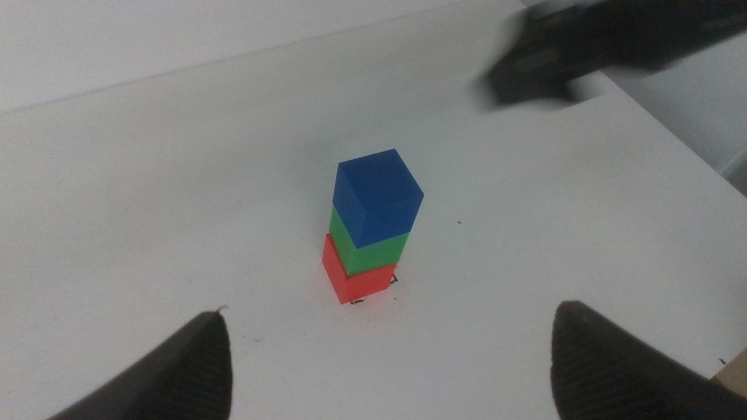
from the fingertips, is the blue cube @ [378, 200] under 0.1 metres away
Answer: No.
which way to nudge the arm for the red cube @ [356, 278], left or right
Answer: Left.
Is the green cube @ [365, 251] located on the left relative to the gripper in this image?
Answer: Yes.
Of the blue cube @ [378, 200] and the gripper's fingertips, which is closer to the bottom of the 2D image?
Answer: The gripper's fingertips.
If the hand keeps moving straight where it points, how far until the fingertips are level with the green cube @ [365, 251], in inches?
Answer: About 11.1 inches.
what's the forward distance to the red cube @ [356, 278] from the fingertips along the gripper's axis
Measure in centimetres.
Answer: About 30.2 centimetres.
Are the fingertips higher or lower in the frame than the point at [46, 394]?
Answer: Higher.
